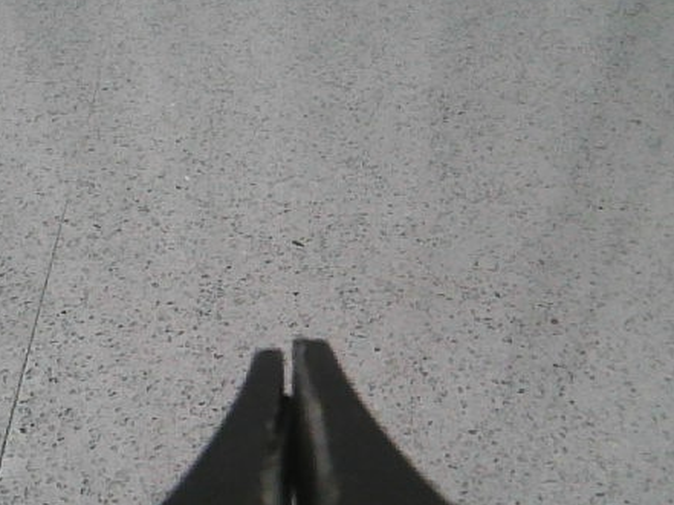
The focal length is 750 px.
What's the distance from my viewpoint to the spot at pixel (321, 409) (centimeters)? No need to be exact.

9 centimetres

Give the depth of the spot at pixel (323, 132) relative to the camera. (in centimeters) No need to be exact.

45 centimetres

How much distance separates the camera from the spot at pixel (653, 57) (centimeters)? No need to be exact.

52 centimetres

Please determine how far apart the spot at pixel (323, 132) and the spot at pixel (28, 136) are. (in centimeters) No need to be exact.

18 centimetres

